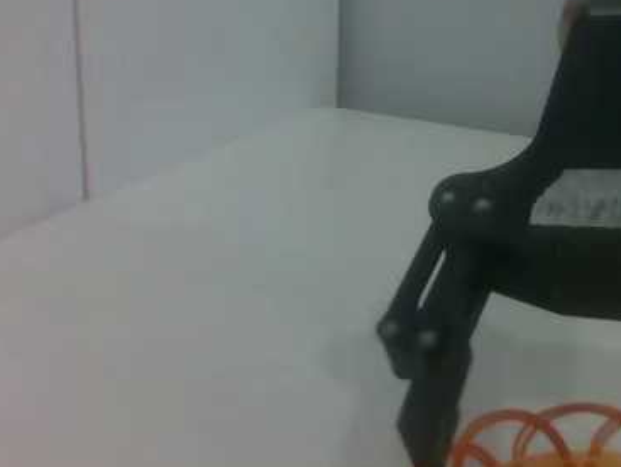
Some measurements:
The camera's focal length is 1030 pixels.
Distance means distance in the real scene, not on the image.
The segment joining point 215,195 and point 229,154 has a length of 3.9 inches.
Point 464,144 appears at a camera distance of 33.7 inches.
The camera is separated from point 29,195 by 25.3 inches.
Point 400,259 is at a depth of 24.2 inches.
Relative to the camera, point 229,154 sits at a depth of 31.9 inches.
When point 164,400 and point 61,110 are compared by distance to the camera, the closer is point 164,400.
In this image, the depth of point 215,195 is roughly 28.2 inches.
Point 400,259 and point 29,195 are 9.0 inches apart.
